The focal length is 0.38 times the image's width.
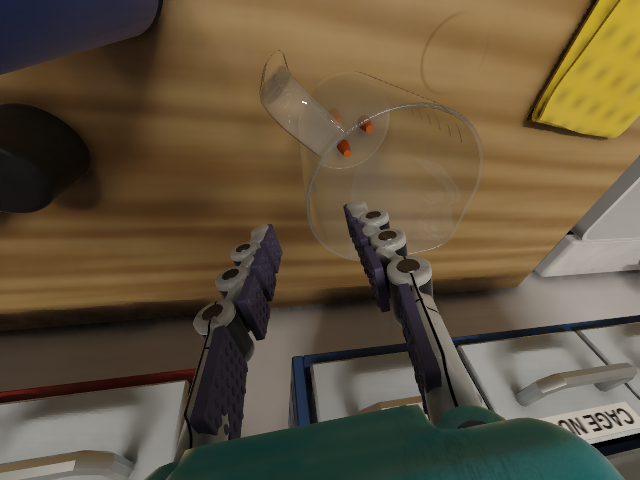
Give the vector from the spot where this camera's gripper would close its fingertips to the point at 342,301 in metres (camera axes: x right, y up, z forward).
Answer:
(0.047, -0.115, 0.355)

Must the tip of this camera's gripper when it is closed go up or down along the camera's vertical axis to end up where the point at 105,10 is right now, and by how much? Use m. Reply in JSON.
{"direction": "up", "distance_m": 0.112}

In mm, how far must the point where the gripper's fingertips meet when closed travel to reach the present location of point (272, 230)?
28

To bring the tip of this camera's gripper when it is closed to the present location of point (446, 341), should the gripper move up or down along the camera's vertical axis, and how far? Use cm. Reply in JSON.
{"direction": "down", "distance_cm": 2.5}

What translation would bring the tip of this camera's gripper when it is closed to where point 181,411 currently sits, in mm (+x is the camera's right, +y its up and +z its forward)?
(-92, -117, 34)

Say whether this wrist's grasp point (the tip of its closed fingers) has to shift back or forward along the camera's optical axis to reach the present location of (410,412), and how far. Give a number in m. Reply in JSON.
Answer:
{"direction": "back", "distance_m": 0.106}

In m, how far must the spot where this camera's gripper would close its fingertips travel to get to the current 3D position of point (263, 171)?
0.183

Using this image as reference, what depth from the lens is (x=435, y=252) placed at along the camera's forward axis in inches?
17.81

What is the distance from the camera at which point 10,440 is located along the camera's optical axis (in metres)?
0.163

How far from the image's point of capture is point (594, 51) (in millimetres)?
263

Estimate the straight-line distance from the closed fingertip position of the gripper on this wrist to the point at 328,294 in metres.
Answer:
0.347

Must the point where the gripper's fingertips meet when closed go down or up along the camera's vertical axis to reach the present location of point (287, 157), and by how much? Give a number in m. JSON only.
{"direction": "up", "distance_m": 0.095}

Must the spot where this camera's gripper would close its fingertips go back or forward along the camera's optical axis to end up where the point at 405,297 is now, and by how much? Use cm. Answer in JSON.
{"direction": "back", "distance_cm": 6.9}

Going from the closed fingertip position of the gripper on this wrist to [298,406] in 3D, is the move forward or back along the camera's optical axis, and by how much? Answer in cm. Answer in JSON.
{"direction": "forward", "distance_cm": 5.0}

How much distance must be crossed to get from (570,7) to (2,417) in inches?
21.83

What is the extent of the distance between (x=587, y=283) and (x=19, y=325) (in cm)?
110.9

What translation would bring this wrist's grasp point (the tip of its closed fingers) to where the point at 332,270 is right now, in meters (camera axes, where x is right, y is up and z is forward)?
(0.025, -0.049, 0.289)

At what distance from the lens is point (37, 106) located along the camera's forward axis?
22.8 centimetres

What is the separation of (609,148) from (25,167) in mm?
647

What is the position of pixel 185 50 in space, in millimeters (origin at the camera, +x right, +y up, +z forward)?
(-112, 158, 220)
